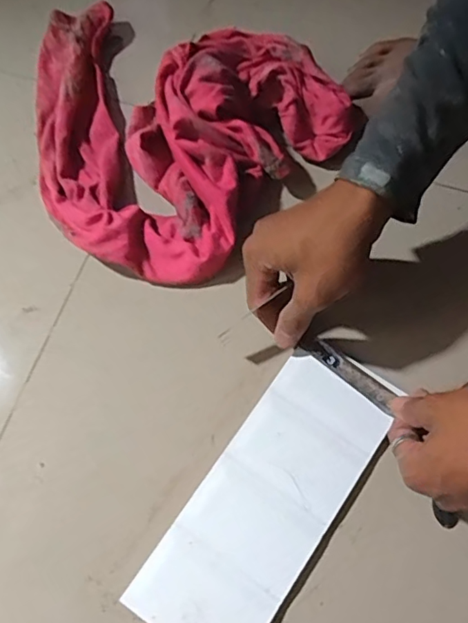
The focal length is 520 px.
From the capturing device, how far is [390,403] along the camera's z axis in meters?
0.410

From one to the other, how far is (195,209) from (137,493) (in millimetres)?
242

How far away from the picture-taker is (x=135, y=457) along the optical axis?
1.388 feet

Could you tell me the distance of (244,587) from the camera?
1.200 feet

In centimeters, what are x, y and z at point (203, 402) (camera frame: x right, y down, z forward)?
(-2.5, 7.7, 43.8)

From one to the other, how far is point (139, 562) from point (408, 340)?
279 millimetres

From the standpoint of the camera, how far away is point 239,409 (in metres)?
0.427

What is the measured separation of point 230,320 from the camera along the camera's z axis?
45.8 cm

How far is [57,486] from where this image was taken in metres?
0.415

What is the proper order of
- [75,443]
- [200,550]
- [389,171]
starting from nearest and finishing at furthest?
[389,171] < [200,550] < [75,443]

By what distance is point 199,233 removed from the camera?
46.8 centimetres

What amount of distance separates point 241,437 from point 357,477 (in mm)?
96

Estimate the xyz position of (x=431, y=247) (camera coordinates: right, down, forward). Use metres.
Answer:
(0.183, -0.059, 0.472)

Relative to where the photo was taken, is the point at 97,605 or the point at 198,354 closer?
the point at 97,605

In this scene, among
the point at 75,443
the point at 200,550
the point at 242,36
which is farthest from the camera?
the point at 242,36

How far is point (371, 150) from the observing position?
1.132 feet

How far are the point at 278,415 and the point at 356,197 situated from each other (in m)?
0.180

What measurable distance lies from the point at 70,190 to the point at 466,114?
0.337 m

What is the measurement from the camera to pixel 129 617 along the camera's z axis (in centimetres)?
37.0

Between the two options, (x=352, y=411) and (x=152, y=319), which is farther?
(x=152, y=319)

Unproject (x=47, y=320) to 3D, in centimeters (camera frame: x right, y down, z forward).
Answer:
(-16.0, 0.9, 47.0)

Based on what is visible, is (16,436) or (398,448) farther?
(16,436)

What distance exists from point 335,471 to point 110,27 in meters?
0.502
